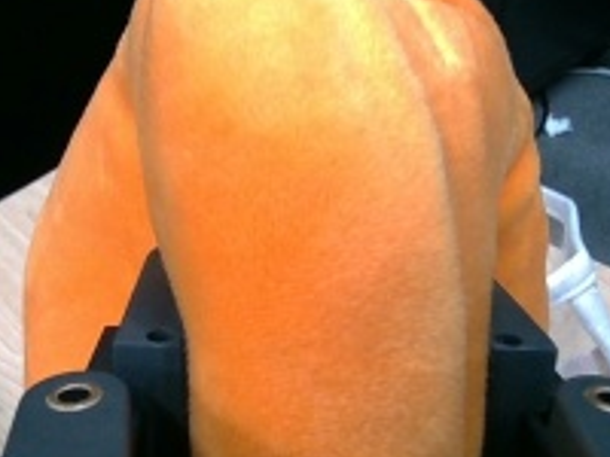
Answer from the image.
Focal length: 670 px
### Which is farther out, the spot at pixel x=443, y=354 or the spot at pixel x=538, y=22? Reply in plain English.
Looks like the spot at pixel x=538, y=22.

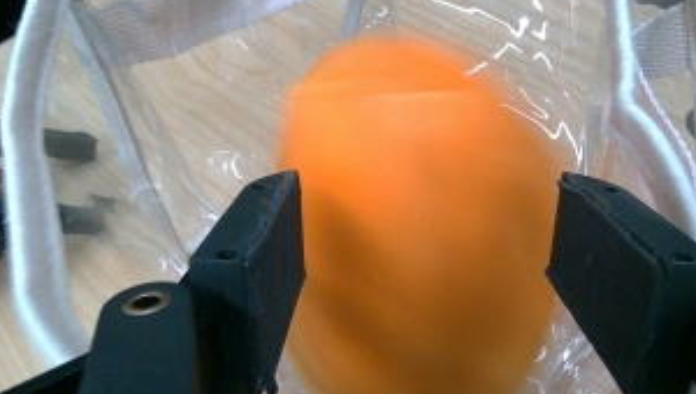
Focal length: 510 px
### Which is farther out, the spot at pixel x=446, y=193 or the spot at pixel x=184, y=302? Reply in plain English.
Looks like the spot at pixel x=446, y=193.

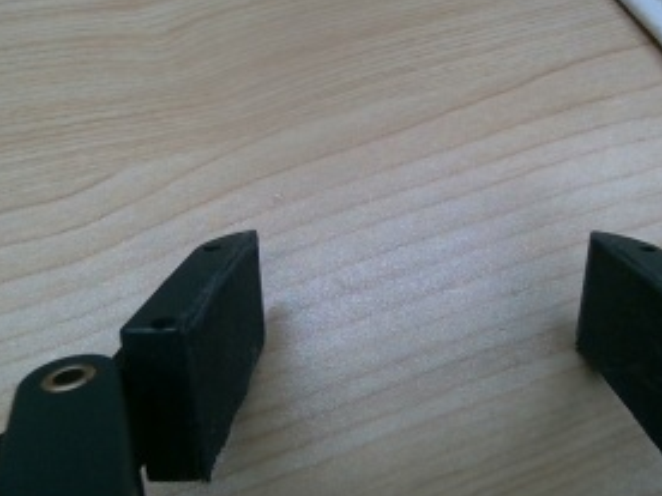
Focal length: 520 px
### Which is farther out, the spot at pixel x=404, y=56 or the spot at pixel x=579, y=324? Reply in plain English.
Looks like the spot at pixel x=404, y=56.

